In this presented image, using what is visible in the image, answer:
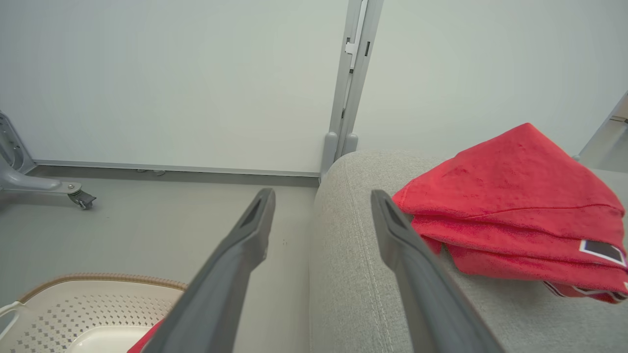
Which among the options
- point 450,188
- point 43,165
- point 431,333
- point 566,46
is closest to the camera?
point 431,333

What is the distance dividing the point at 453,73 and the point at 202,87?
70.3 centimetres

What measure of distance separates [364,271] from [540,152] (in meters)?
0.204

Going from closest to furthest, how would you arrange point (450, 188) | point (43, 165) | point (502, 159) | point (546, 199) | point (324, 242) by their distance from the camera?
point (546, 199) < point (502, 159) < point (450, 188) < point (324, 242) < point (43, 165)

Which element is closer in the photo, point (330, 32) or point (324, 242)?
point (324, 242)

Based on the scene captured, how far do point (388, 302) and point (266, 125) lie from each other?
60.7 centimetres

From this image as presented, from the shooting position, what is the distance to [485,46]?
2.111 ft

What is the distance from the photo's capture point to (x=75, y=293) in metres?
0.389

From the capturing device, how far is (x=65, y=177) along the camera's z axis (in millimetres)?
785

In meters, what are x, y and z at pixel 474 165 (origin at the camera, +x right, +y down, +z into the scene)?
(0.173, -0.010, 0.254)

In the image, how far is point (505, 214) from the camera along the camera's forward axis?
0.206 metres

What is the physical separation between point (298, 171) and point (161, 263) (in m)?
0.465

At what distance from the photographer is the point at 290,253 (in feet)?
2.107

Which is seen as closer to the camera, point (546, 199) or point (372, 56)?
point (546, 199)

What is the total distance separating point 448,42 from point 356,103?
283 millimetres

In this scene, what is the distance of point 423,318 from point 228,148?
30.25 inches

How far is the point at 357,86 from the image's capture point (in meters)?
0.683

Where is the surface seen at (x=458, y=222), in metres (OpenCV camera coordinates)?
(0.142, 0.046, 0.233)

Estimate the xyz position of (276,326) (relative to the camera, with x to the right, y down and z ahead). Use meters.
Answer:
(-0.074, 0.313, 0.494)

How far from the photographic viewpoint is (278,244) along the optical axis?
2.174 feet

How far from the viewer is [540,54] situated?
663mm

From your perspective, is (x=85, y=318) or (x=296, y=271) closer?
(x=85, y=318)

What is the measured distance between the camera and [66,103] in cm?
63.5
